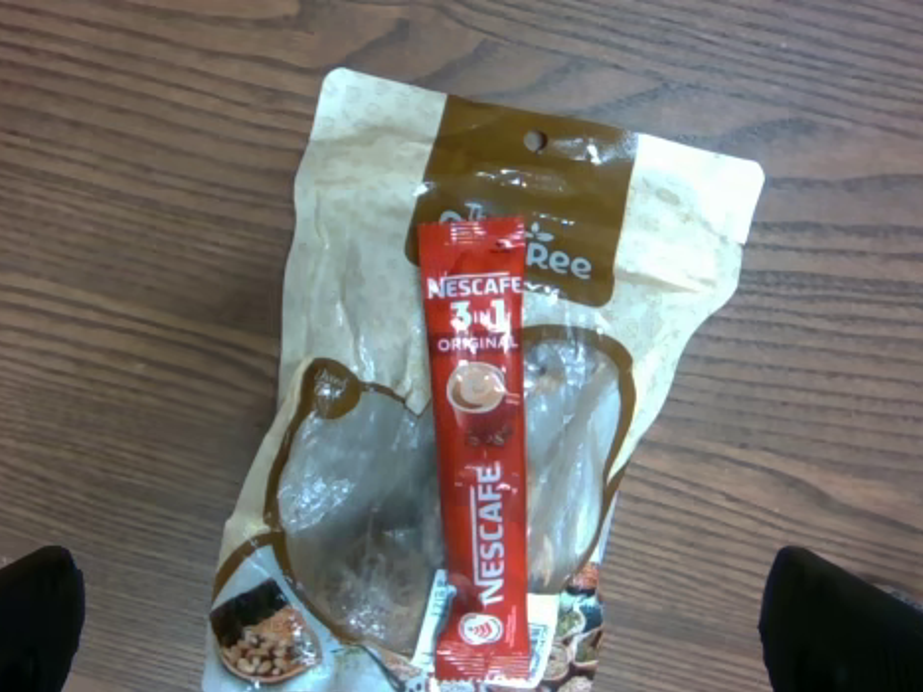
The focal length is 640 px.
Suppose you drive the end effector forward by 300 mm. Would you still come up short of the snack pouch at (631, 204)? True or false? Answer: False
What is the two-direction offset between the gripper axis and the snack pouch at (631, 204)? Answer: Shift 75 mm right and 23 mm up.
